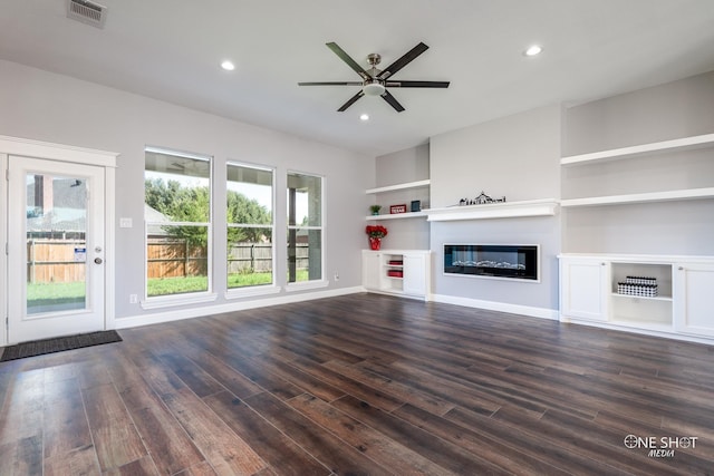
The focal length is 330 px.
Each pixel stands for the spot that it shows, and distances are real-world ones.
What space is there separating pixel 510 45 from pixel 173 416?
413 centimetres

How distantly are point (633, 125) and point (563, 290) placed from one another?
2.28 meters

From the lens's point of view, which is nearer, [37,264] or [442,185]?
[37,264]

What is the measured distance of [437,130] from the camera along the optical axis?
5.63 metres

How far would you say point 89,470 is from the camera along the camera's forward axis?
1.56m

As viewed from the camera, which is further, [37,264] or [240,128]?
[240,128]

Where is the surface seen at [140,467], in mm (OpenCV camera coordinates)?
(-1041, 1103, 1576)

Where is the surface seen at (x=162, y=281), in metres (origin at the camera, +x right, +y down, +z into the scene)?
(-2.68, 0.60, 4.53)

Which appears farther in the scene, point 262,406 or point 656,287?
point 656,287

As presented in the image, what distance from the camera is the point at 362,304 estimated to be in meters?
5.57

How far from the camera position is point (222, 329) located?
4.02m

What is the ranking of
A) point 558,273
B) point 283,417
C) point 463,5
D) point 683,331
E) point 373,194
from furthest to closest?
point 373,194 → point 558,273 → point 683,331 → point 463,5 → point 283,417

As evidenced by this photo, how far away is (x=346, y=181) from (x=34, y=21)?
15.7 ft

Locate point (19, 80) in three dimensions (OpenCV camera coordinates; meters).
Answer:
(-3.60, -1.68, 3.50)

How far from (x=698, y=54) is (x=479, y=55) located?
2.23m

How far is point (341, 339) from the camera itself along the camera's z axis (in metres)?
3.61

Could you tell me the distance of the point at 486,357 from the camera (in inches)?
120

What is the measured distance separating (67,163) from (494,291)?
5.89m

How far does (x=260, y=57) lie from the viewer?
3385mm

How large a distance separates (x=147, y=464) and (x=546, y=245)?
4879 mm

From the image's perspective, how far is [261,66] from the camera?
11.6 feet

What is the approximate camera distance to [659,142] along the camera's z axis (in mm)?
3963

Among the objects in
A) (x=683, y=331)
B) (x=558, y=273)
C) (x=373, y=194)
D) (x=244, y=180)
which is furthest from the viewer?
(x=373, y=194)
